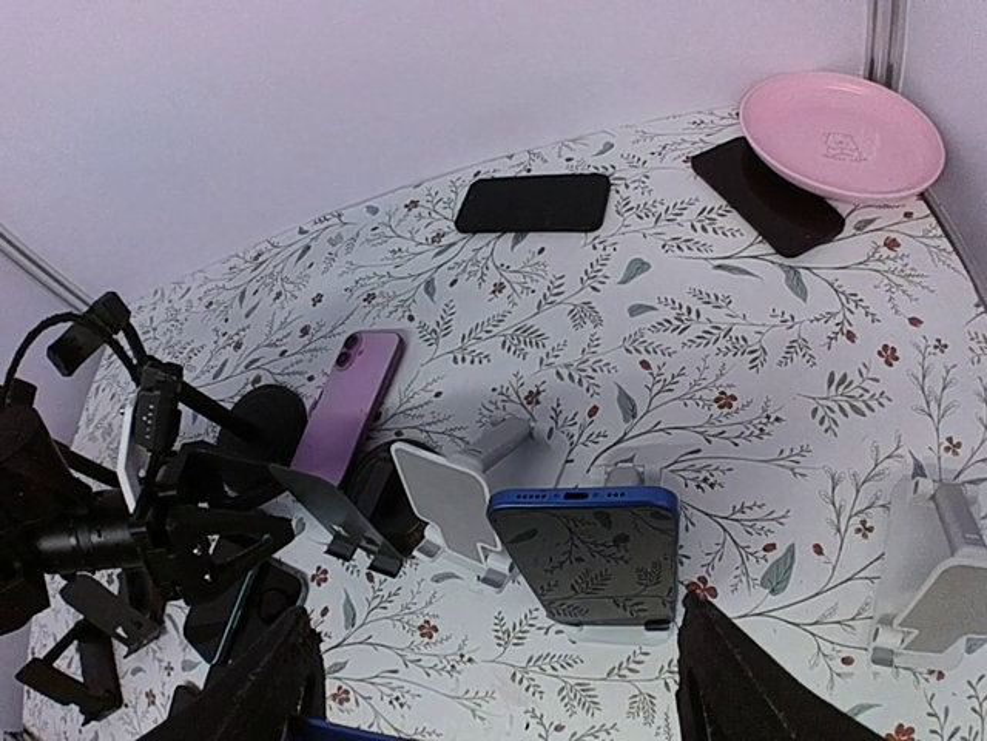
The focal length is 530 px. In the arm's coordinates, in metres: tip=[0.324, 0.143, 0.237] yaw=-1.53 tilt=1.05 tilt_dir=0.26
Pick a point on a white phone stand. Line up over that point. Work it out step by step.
White phone stand: at (919, 616)
Going straight down, the gripper lands at: (640, 646)
Offset right in the image ≈ 0.152 m
Offset up in the image ≈ -0.017 m (as if seen from straight overhead; perspective puts the point's pixel above the landing spot)
Image right, in the arm's axes = (cos(yaw), sin(yaw)) = (cos(-1.53), sin(-1.53)) = (0.041, -0.999)
Image up, in the arm's axes = (-sin(yaw), cos(yaw)) = (0.999, 0.041)
Move = offset right × image right + offset up × image up = 0.152 × (0.041, -0.999) + (-0.017) × (0.999, 0.041) = (-0.011, -0.153) m
Goal = tip + move = (0.324, 0.143) + (-0.011, -0.153) = (0.313, -0.010) m
Length of the move = √((-0.011)² + (-0.153)²) = 0.153 m
Lined up before moving (within 0.02 m)? 0.153 ≥ 0.02, so no
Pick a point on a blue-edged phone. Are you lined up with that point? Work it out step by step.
Blue-edged phone: at (594, 551)
Going straight down, the gripper lands at: (640, 646)
Offset right in the image ≈ 0.000 m
Offset up in the image ≈ 0.038 m
Image right, in the arm's axes = (cos(yaw), sin(yaw)) = (cos(-1.53), sin(-1.53)) = (0.041, -0.999)
Image up, in the arm's axes = (-sin(yaw), cos(yaw)) = (0.999, 0.041)
Move = offset right × image right + offset up × image up = 0.000 × (0.041, -0.999) + 0.038 × (0.999, 0.041) = (0.038, 0.002) m
Goal = tip + move = (0.324, 0.143) + (0.038, 0.002) = (0.362, 0.145) m
Length of the move = √(0.038² + 0.002²) = 0.038 m
Lined up (within 0.02 m)? 0.038 ≥ 0.02, so no
